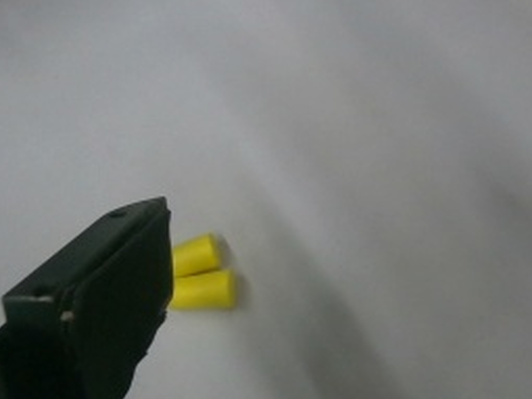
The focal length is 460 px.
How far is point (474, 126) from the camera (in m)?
0.18
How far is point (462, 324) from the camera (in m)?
0.15
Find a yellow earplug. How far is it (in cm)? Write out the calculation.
Location: (205, 291)
Endpoints: (202, 274), (202, 308)
Size in the image = 308 - 274 = 34 px
True size ≈ 1.1 cm
Distance = focal length × true size / size in the image = 460 × 1.1 / 34 = 14.9 cm
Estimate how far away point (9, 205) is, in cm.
17.3
